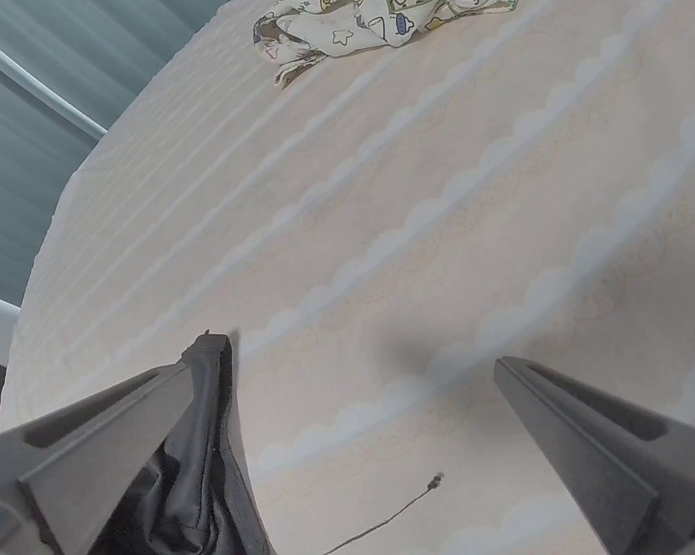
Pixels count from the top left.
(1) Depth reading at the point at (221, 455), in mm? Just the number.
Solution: 200
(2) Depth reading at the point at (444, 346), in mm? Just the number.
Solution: 162
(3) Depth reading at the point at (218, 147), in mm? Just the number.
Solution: 366
